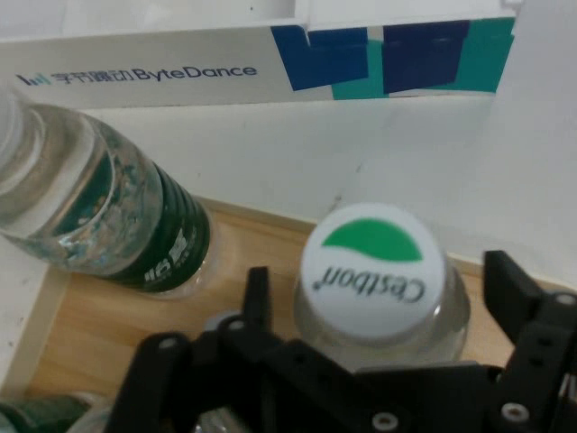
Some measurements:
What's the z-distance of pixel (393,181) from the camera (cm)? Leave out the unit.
32.7
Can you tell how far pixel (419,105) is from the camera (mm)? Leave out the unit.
338
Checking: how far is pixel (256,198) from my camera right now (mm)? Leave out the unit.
341
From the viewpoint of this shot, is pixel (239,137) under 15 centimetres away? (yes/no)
No.
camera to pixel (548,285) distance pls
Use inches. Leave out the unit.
11.4
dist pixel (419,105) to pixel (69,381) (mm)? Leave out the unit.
268
